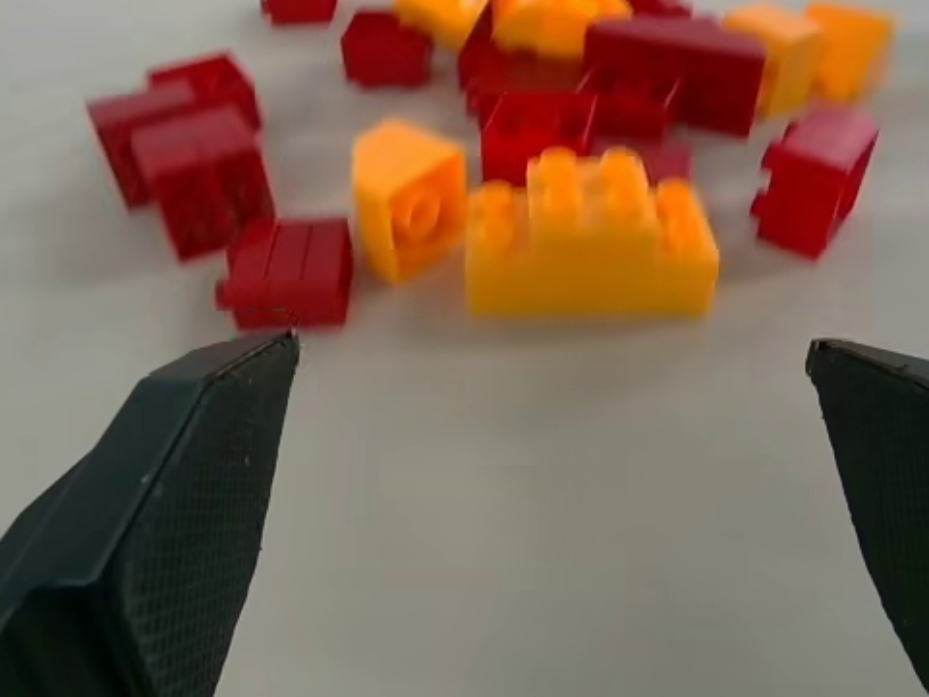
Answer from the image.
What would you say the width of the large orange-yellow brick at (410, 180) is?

Probably around 3.0 centimetres.

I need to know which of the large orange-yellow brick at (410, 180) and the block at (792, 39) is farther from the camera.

Farther: the block

